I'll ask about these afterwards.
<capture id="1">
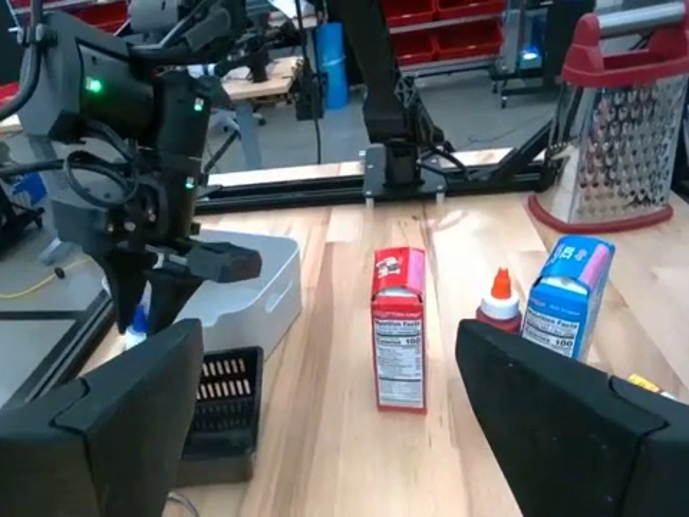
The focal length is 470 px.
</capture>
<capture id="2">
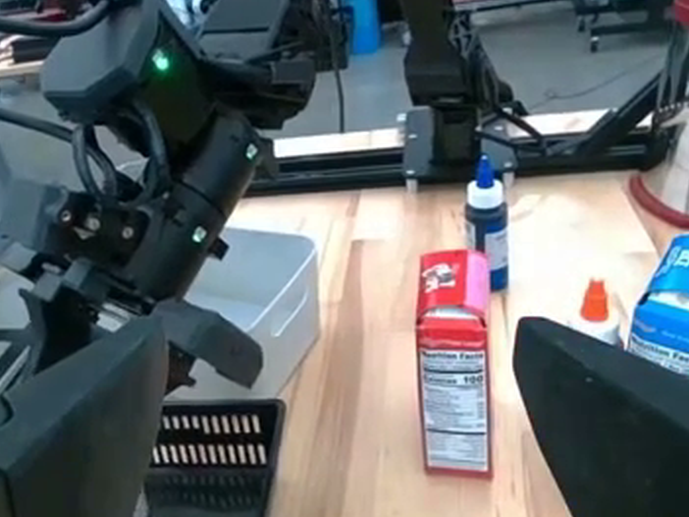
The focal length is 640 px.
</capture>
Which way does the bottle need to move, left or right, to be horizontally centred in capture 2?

Left.

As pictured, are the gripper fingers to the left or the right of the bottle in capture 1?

Left.

